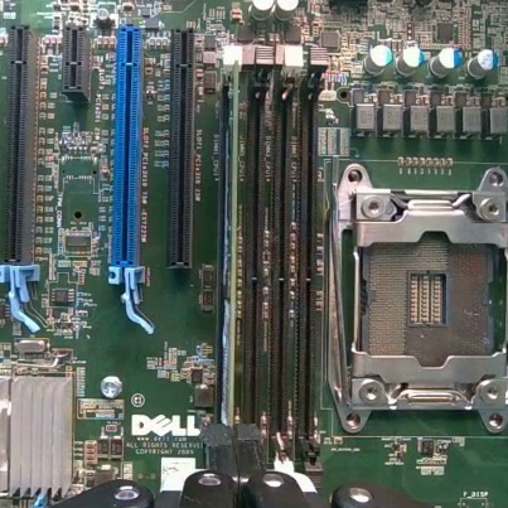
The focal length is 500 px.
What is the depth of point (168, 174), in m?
0.193
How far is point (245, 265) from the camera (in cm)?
19.1
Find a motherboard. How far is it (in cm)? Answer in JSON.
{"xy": [160, 190], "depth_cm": 19.3}
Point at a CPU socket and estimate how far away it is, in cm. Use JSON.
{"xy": [426, 270], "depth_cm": 19.1}
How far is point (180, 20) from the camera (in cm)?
19.5
